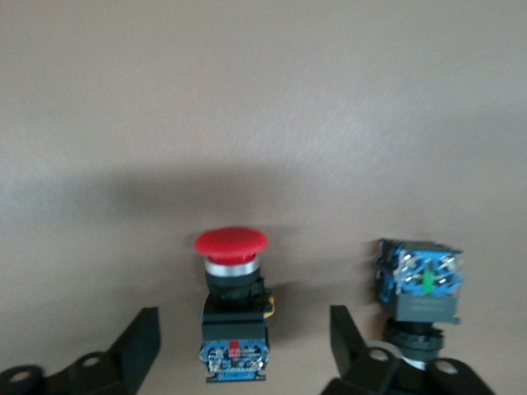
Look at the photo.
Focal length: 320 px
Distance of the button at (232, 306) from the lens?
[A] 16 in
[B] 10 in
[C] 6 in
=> C
